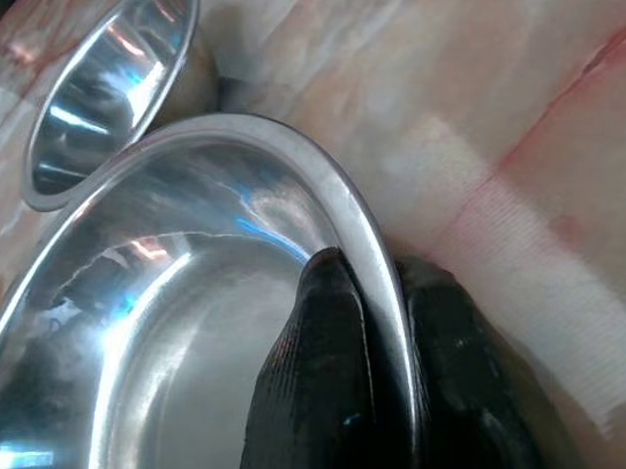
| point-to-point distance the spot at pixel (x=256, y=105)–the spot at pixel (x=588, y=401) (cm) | 16.6 |
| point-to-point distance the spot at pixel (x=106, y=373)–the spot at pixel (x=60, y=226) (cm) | 5.5 |
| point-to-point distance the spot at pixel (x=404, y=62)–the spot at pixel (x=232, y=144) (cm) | 7.4 |
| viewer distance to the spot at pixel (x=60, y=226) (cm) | 16.7 |
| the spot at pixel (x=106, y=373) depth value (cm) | 17.2 |
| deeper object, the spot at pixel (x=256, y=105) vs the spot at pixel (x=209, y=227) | spot at pixel (x=256, y=105) |
